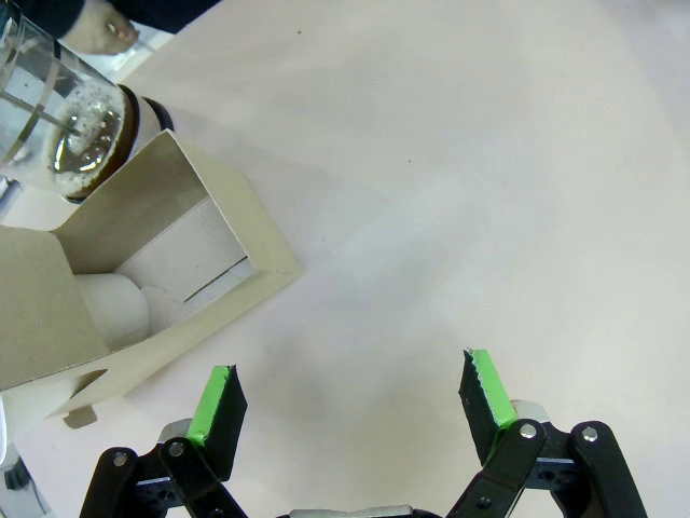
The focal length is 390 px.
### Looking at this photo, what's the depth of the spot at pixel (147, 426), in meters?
Estimated at 0.26 meters.

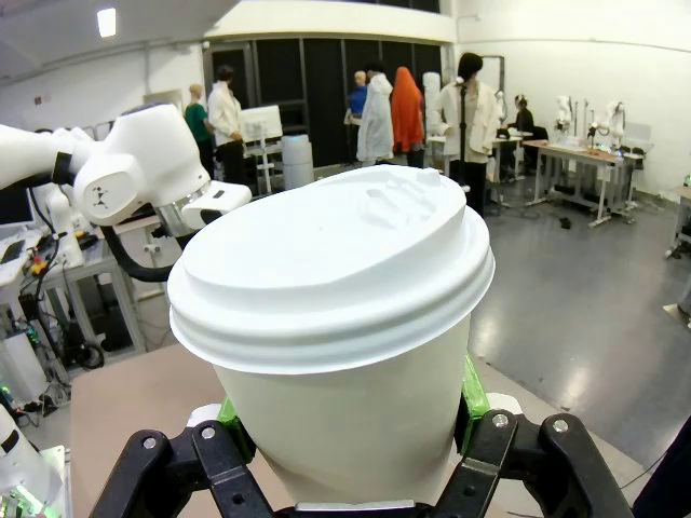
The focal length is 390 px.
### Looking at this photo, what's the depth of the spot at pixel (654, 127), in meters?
Estimated at 4.13 meters.

